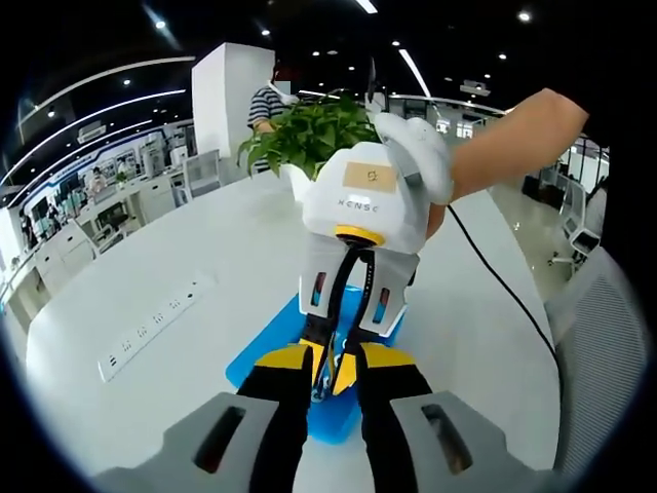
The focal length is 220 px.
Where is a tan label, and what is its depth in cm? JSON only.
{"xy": [361, 175], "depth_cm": 9.7}
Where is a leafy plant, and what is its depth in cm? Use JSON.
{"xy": [311, 130], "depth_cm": 46.5}
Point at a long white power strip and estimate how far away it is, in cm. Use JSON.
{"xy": [158, 324], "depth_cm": 24.7}
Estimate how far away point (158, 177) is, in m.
1.75
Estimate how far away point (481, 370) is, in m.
0.18
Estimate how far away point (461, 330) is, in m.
0.24
